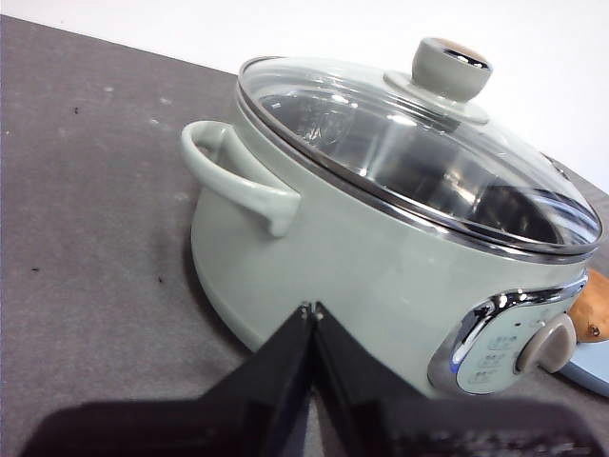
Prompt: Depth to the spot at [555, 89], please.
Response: Looks like 93 centimeters.

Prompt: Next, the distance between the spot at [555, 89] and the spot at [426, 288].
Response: It's about 94 centimeters.

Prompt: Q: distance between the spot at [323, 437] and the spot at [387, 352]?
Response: Just about 11 centimeters.

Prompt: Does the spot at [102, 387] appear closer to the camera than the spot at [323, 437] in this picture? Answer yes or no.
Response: No

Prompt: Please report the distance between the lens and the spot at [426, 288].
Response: 19 centimeters, roughly.

